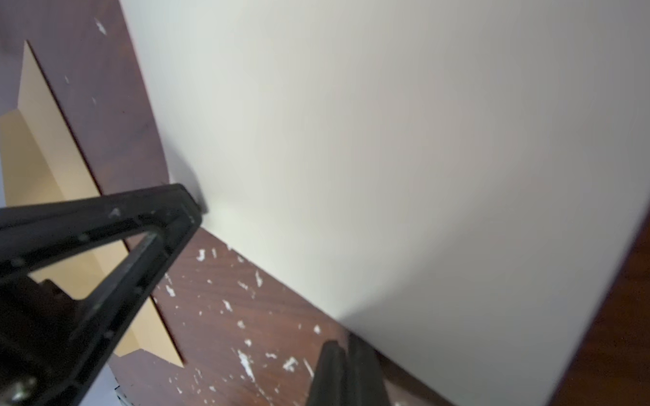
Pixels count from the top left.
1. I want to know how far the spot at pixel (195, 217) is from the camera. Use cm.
Somewhere near 12.7cm.
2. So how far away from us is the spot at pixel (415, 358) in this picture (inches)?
It's roughly 3.6in from the lens.
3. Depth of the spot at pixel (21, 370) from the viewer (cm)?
Estimated at 10.3cm.
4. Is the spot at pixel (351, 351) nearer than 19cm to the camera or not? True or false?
True
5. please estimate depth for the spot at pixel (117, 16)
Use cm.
It's about 11.5cm away.
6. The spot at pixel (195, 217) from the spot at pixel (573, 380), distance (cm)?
Straight line: 12.0cm.
